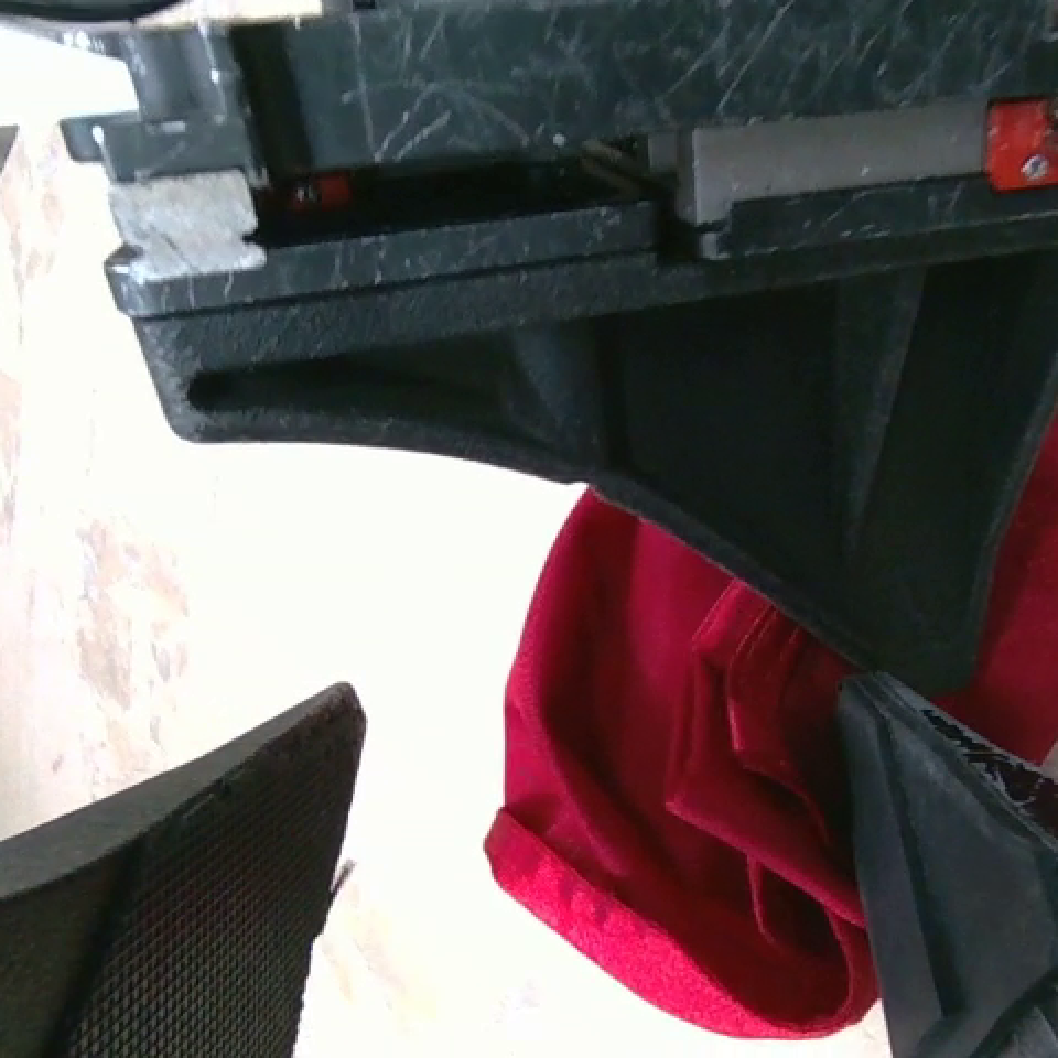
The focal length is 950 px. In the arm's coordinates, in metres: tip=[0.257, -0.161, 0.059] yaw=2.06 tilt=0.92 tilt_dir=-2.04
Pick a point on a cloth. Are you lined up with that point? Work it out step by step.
Cloth: at (624, 770)
Going straight down, the gripper lands at: (767, 643)
Offset right in the image ≈ -0.016 m
Offset up in the image ≈ -0.022 m
Image right, in the arm's axes = (cos(yaw), sin(yaw)) = (cos(2.06), sin(2.06)) = (-0.470, 0.883)
Image up, in the arm's axes = (-sin(yaw), cos(yaw)) = (-0.883, -0.470)
Move = offset right × image right + offset up × image up = -0.016 × (-0.470, 0.883) + (-0.022) × (-0.883, -0.470) = (0.027, -0.004) m
Goal = tip + move = (0.257, -0.161) + (0.027, -0.004) = (0.284, -0.165) m
Length of the move = √(0.027² + (-0.004)²) = 0.027 m
Lined up (within 0.02 m)? 0.027 ≥ 0.02, so no
